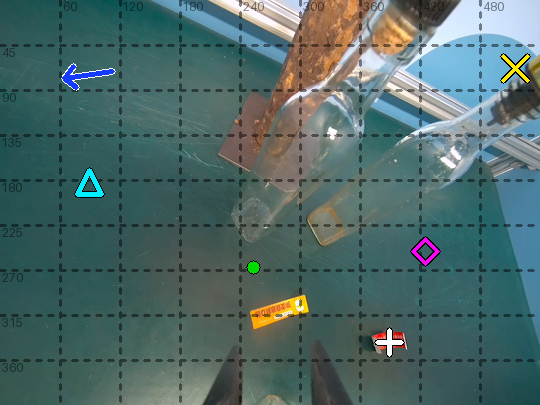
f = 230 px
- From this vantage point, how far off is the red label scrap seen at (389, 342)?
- 313 mm
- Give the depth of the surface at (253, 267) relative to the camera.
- 295 mm
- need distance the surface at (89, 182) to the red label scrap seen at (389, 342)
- 440 mm
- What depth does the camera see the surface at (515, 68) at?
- 437 mm
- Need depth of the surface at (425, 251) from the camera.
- 410 mm
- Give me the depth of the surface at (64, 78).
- 306 mm
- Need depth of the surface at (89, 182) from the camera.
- 270 mm
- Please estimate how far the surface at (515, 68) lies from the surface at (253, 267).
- 594 mm
